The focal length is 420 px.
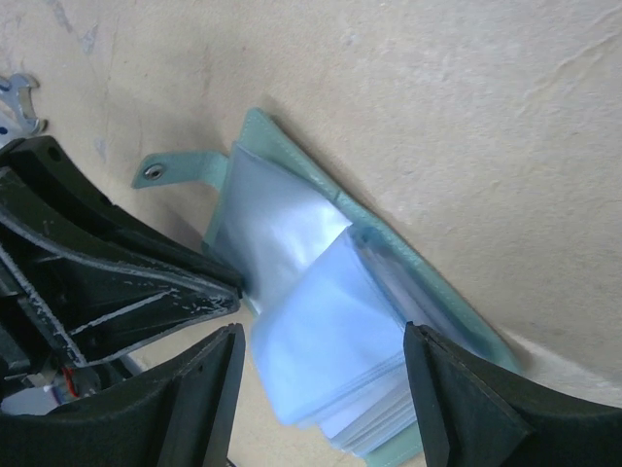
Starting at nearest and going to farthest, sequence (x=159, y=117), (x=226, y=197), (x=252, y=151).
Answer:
(x=252, y=151) < (x=226, y=197) < (x=159, y=117)

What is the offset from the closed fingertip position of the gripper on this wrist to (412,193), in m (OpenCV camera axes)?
(0.035, -0.053, 0.017)

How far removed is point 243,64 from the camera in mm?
201

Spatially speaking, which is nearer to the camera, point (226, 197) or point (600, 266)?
point (600, 266)

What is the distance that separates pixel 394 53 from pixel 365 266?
0.262 ft

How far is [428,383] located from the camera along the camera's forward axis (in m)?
0.112

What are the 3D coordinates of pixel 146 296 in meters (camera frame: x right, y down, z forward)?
(-0.079, 0.030, 0.206)

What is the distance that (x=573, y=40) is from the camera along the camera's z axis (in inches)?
4.62

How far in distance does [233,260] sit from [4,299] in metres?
0.103

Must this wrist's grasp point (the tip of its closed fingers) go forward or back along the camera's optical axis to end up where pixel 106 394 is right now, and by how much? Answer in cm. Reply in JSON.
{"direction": "back", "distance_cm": 6.2}

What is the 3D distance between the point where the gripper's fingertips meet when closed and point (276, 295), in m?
0.077

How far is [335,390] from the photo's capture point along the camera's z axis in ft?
0.607

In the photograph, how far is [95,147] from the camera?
315mm

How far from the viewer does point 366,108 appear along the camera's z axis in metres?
0.166

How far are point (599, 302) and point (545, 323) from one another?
0.74 inches

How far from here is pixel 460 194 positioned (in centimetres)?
15.0

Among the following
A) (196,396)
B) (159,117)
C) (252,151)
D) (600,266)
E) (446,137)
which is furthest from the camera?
(159,117)

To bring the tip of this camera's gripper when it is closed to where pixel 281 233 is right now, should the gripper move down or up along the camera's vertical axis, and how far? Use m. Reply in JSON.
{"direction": "up", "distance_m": 0.038}

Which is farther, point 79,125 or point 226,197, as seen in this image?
point 79,125

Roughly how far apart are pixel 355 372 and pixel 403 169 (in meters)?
0.087

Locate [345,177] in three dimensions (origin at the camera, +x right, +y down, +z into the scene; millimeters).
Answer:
(15, -24, 181)

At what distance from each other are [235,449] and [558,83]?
0.983 feet

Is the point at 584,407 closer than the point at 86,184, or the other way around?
the point at 584,407

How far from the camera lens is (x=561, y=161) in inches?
4.99

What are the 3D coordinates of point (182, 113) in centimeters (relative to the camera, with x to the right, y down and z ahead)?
(-7.2, -6.7, 24.0)

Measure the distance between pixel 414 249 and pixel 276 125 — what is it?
86mm

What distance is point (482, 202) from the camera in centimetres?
14.6
